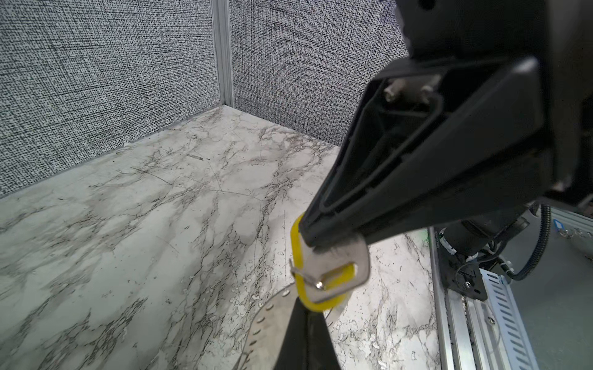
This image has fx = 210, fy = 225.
**sideways + vertical offset from gripper axis to the yellow tag
A. 0.014 m right / 0.032 m down B. 0.014 m right / 0.032 m up**
B

